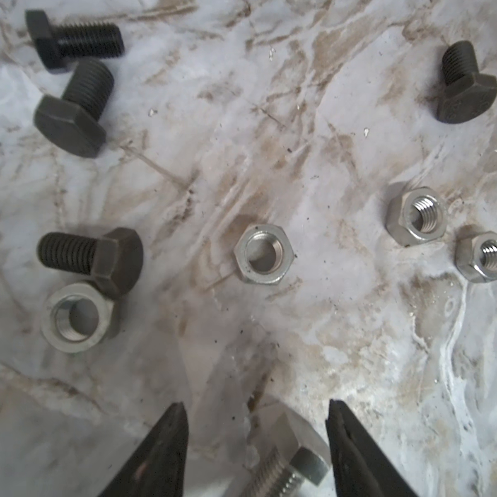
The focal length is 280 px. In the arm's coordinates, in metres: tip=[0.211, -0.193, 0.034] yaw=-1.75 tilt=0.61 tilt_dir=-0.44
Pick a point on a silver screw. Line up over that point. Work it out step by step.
Silver screw: at (297, 471)
Going straight down, the gripper lands at: (249, 390)
Offset right in the image ≈ 0.015 m
Offset up in the image ≈ -0.021 m
Image right, in the arm's axes = (cos(yaw), sin(yaw)) = (cos(-1.75), sin(-1.75)) = (-0.178, -0.984)
Image up, in the arm's axes = (-sin(yaw), cos(yaw)) = (0.984, -0.178)
Move = offset right × image right + offset up × image up = 0.015 × (-0.178, -0.984) + (-0.021) × (0.984, -0.178) = (-0.023, -0.011) m
Target = tip + move = (0.211, -0.193) + (-0.023, -0.011) = (0.188, -0.204) m
Length of the move = √((-0.023)² + (-0.011)²) = 0.025 m
Lined up before the move (within 0.02 m)? 0.025 ≥ 0.02, so no
